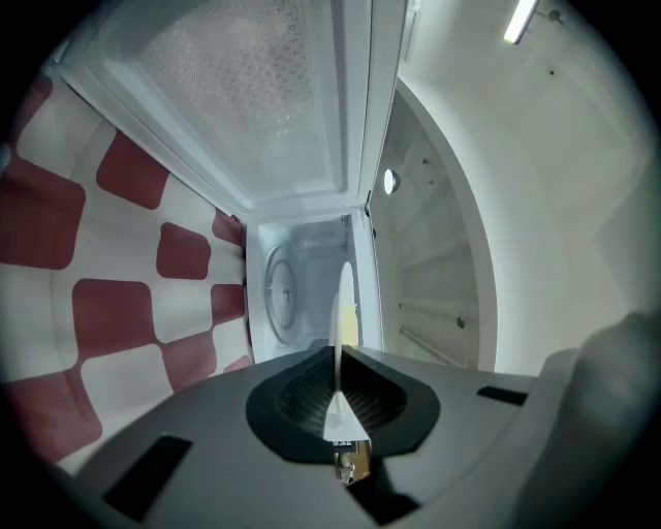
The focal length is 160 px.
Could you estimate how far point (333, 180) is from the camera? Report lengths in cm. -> 20.0 cm
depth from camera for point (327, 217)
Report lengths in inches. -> 11.1 in
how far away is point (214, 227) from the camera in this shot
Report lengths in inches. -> 8.3 in
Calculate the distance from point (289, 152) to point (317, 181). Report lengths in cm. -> 6.1 cm
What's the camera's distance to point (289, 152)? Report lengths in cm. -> 14.7 cm
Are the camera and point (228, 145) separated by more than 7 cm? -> Yes
